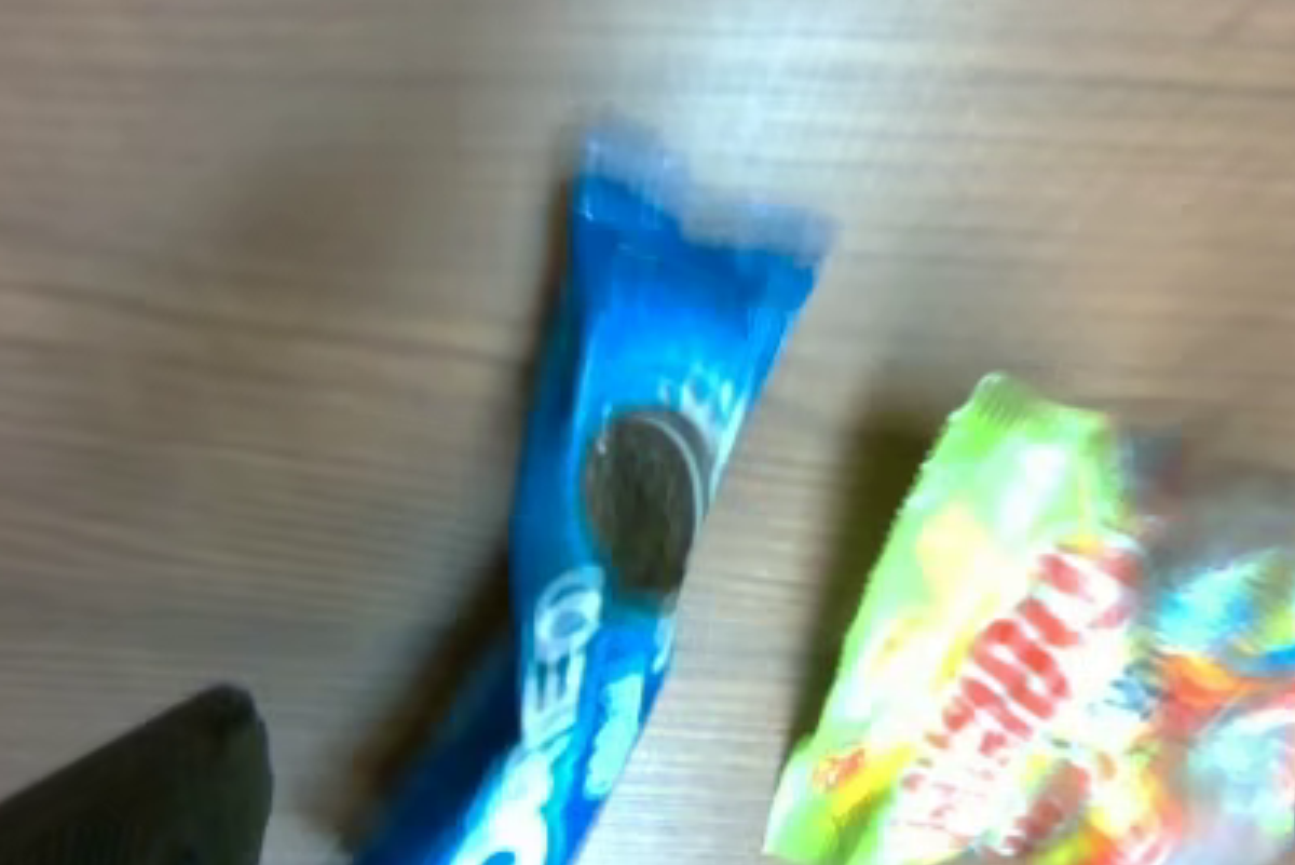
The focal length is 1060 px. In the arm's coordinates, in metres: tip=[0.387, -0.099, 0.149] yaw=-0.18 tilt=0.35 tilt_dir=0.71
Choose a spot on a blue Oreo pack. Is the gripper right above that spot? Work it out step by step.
Blue Oreo pack: at (691, 273)
Spot straight below the gripper: (631, 434)
Offset right in the image ≈ 0.014 m
Offset up in the image ≈ 0.031 m
Image right, in the arm's axes = (cos(yaw), sin(yaw)) = (cos(-0.18), sin(-0.18)) = (0.984, -0.179)
Image up, in the arm's axes = (-sin(yaw), cos(yaw)) = (0.179, 0.984)
Move = offset right × image right + offset up × image up = 0.014 × (0.984, -0.179) + 0.031 × (0.179, 0.984) = (0.019, 0.028) m
New position = tip + move = (0.387, -0.099) + (0.019, 0.028) = (0.406, -0.071) m
Distance to move = √(0.019² + 0.028²) = 0.034 m
Lined up (within 0.02 m)? 0.034 ≥ 0.02, so no
